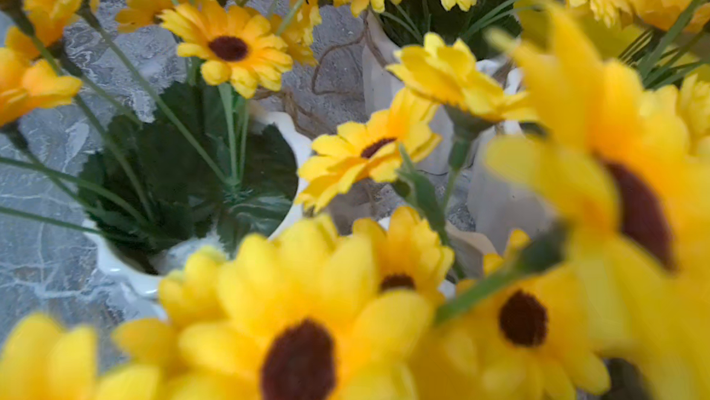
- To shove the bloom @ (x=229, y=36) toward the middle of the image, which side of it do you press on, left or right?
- left
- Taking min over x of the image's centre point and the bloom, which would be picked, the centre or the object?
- the object
